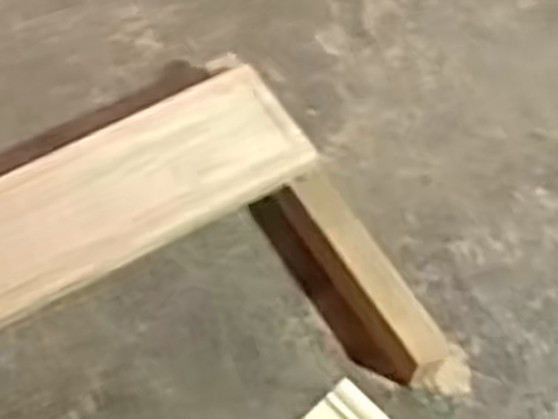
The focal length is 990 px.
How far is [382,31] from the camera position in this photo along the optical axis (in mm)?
1809

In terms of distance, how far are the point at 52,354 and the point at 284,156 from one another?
0.474 meters

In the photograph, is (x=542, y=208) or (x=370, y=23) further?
(x=370, y=23)

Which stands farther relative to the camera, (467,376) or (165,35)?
(165,35)

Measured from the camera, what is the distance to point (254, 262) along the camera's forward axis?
158.6cm

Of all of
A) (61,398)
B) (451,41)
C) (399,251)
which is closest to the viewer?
(61,398)

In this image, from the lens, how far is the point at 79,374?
149.3cm

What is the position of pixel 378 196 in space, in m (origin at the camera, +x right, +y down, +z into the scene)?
(0.171, -0.023, 1.717)

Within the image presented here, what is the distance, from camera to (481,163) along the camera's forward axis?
1700 millimetres

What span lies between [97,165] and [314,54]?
1.545 feet

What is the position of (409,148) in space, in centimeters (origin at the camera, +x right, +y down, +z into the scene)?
(22.3, -10.4, 172.2)

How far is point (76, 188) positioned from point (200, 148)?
0.672ft

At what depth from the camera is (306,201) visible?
5.078 feet

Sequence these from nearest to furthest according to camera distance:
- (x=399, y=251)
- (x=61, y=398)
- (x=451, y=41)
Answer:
(x=61, y=398) < (x=399, y=251) < (x=451, y=41)

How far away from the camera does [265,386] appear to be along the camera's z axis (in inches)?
59.08

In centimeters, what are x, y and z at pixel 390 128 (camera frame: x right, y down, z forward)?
(19.3, -13.9, 173.2)

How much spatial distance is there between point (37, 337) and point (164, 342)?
19.7 centimetres

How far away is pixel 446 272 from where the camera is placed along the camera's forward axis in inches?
62.75

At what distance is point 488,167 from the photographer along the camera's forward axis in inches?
66.68

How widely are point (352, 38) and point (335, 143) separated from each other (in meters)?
0.206

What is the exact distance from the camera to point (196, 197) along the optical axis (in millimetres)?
1498

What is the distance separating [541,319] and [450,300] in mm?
143

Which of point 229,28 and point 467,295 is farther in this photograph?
point 229,28
